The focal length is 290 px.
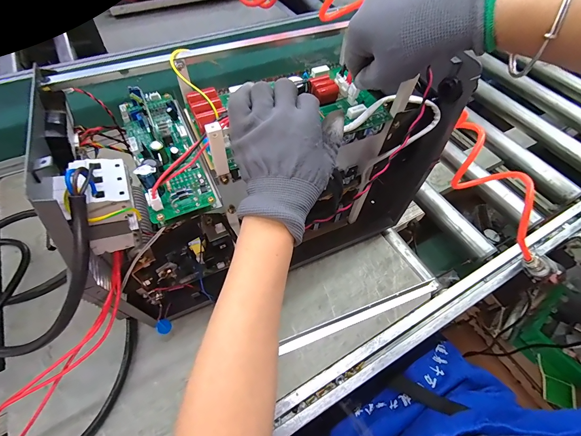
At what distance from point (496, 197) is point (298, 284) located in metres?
0.493

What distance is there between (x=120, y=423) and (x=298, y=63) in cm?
89.2

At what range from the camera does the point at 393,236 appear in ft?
1.827

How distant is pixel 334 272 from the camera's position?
49.4 cm

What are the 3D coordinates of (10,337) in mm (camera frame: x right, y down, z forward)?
(-402, 172, 415)

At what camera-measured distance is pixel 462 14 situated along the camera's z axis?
0.674ft

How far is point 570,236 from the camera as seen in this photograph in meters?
0.552

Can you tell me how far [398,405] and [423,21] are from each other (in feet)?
1.692

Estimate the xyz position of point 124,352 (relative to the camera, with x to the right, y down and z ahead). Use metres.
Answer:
(-0.233, 0.189, 0.406)

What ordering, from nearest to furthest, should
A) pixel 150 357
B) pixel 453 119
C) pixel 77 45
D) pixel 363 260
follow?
1. pixel 453 119
2. pixel 150 357
3. pixel 363 260
4. pixel 77 45

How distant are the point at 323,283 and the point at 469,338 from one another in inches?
25.91

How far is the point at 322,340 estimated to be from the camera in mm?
434

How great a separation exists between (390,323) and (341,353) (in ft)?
0.311

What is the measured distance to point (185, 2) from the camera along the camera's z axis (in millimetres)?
1021

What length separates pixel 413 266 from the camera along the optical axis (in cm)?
52.5

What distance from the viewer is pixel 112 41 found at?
2.930 feet

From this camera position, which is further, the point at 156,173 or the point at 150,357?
the point at 150,357

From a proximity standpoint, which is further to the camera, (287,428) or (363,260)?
(363,260)

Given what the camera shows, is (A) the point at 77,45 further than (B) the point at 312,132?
Yes

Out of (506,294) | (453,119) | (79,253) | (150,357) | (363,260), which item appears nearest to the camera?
(79,253)

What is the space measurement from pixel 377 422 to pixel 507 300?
1.616 ft

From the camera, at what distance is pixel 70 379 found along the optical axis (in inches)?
14.90

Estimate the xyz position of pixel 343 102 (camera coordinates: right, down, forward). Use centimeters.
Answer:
(6.6, -14.4, 35.9)
